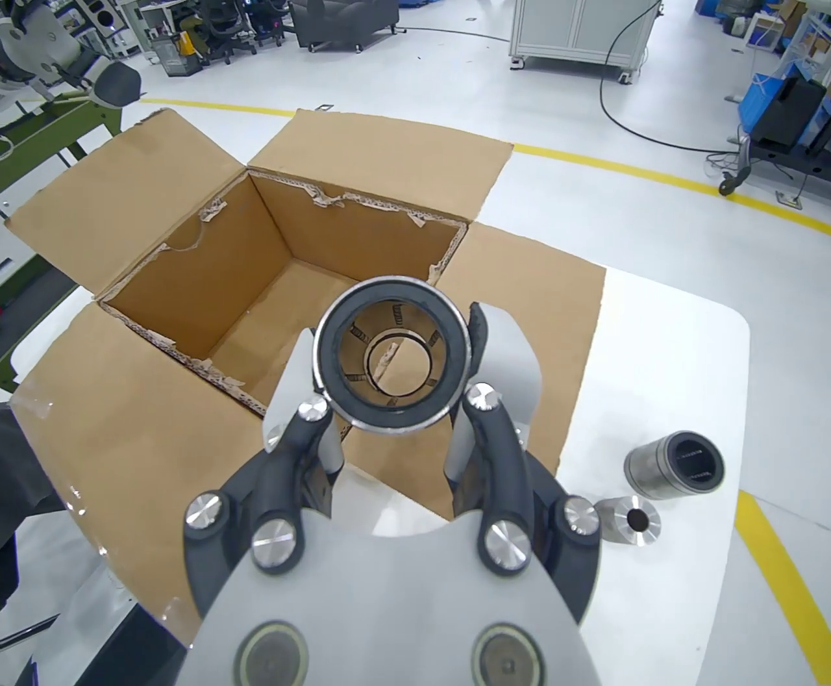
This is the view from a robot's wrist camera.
1. Does the box near (x=206, y=260) need to be pushed right or left to be horizontally centred in the photo?
[A] right
[B] left
[A]
2. hey, in this photo is the small metal cylinder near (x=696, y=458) on the left or right side of the box near (x=206, y=260)?
[A] right
[B] left
[A]
3. Up or down: where is the small metal cylinder in the image relative to the box near (x=206, y=260)?
[A] down
[B] up
[A]
4. Depth from the camera, the small metal cylinder as reference: is the box near (x=206, y=260) farther or closer?
[A] closer
[B] farther
[B]
